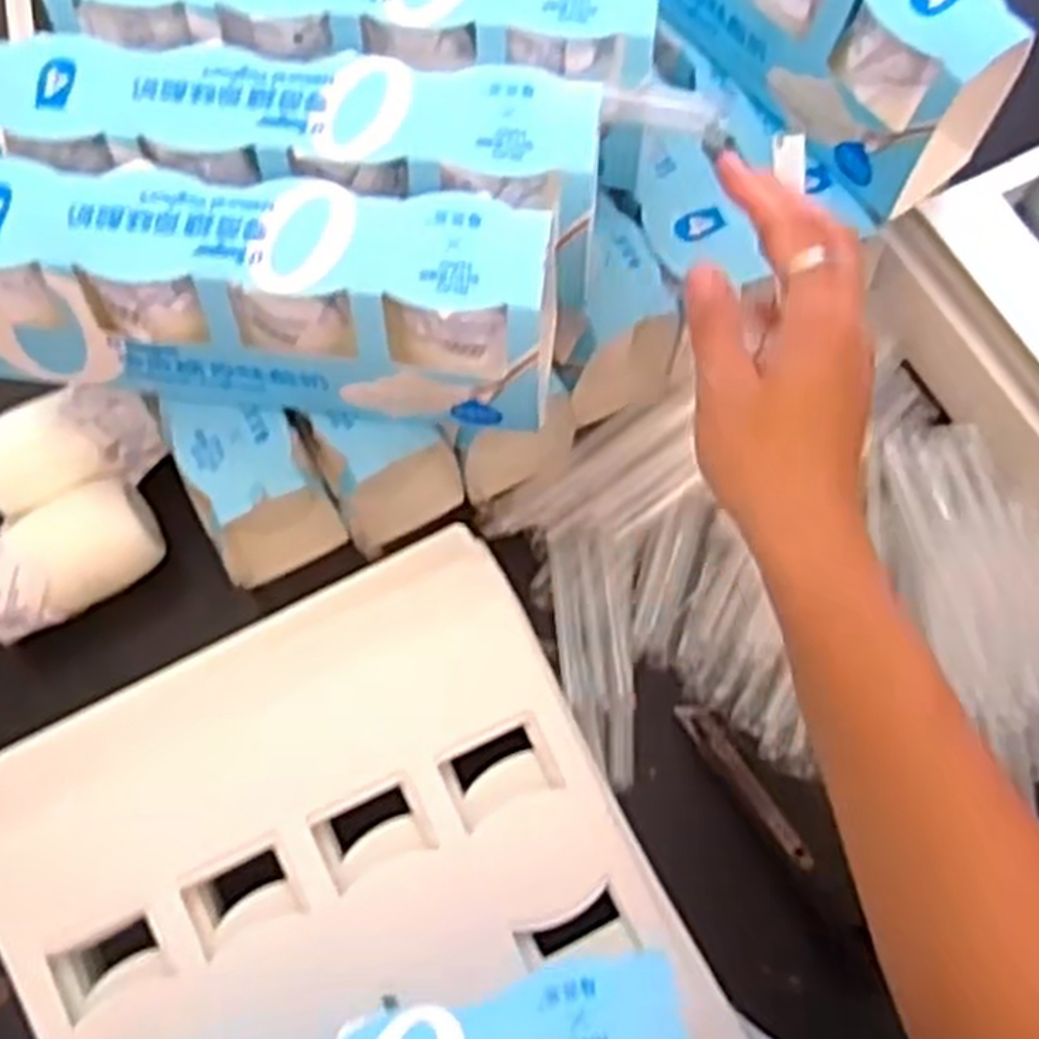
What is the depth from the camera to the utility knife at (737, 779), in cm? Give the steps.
Edge pixels: (685, 704), (812, 871)
Actual size parallel to the image plane ≈ 10.8 cm
Size in pixels = sqrt((812 - 685)^2 + (871 - 704)^2) = 210 px
Focal length ≈ 1120 px
Distance from the camera = focal length * actual size / size in pixels = 1120 * 10.8 / 210 = 57.6 cm
